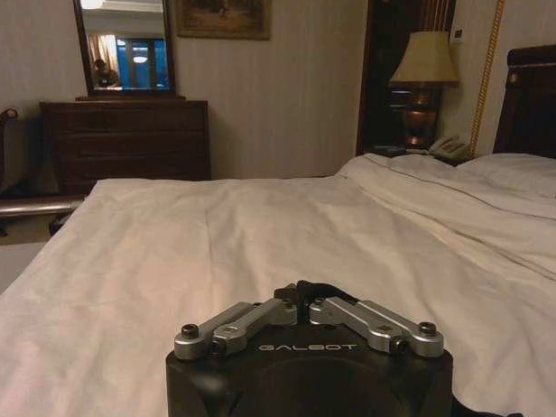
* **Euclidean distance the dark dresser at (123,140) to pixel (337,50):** 2.06 m
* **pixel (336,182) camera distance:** 1.51 m
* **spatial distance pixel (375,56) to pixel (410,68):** 1.15 m
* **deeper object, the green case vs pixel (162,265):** No green case in this image
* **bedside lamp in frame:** Yes
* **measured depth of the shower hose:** No shower hose in view
